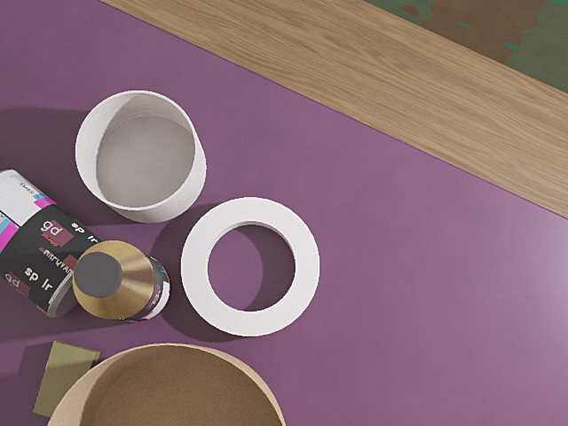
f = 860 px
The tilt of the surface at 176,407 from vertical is 90 degrees.
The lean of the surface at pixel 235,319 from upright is 90 degrees.
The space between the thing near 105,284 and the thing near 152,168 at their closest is 29 millimeters.
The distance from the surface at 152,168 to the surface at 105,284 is 200 millimeters.
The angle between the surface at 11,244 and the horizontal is 11 degrees.
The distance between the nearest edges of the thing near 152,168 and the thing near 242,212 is 18 millimeters.
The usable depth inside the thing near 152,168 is 73 millimeters.
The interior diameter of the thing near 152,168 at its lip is 92 millimeters.
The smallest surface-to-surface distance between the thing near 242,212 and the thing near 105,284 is 12 millimeters.
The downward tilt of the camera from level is 82 degrees.
